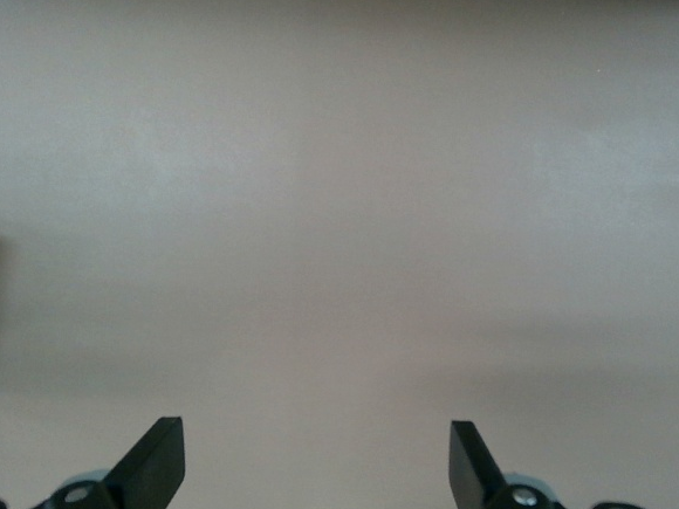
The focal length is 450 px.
(1) Could you estimate how far point x=56, y=27 is from the camera?
Solution: 569 mm
(2) Estimate the distance from the camera to point x=115, y=265.
Solution: 584 mm
(3) Depth to point x=507, y=198, please.
Solution: 560 mm
(4) Let me know the depth of point x=491, y=398.
Solution: 575 mm
(5) Point x=361, y=344 is how far from the camera?
Solution: 578 mm
(6) How far off is point x=42, y=240 from whoever took this picture?
Solution: 586 mm
